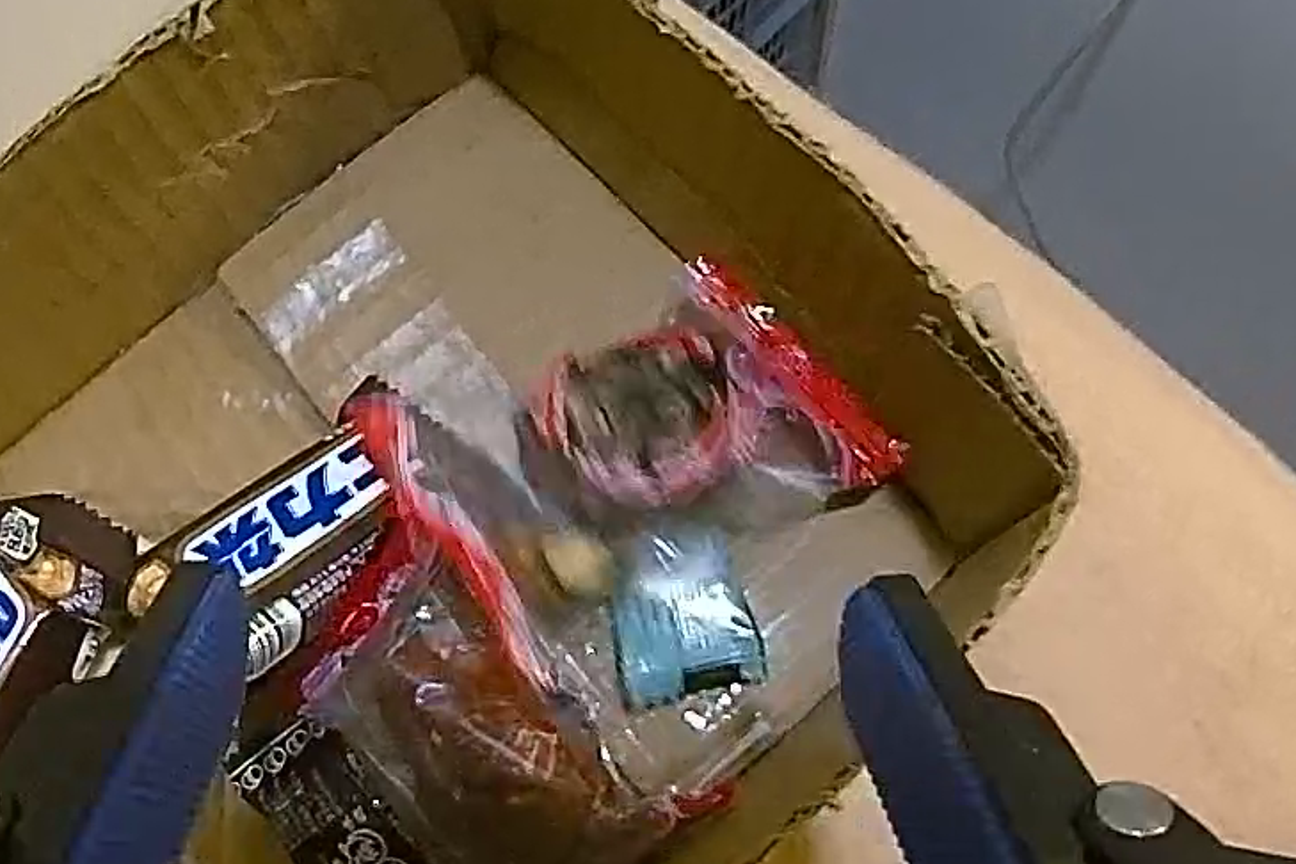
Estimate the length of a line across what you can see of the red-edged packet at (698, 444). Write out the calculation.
Real size: about 4.4 cm
Edge pixels: (623, 515), (807, 344)
Size in the image = sqrt((807 - 623)^2 + (515 - 344)^2) = 251 px
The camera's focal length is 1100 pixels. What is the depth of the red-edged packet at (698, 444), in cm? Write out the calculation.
Distance = focal length * real size / size in the image = 1100 * 4.4 / 251 = 19.3 cm
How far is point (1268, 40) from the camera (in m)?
0.495
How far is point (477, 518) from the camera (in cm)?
17.8
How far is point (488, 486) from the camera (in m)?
0.180
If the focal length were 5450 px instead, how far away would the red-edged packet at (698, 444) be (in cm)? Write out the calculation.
Distance = focal length * real size / size in the image = 5450 * 4.4 / 251 = 95.5 cm
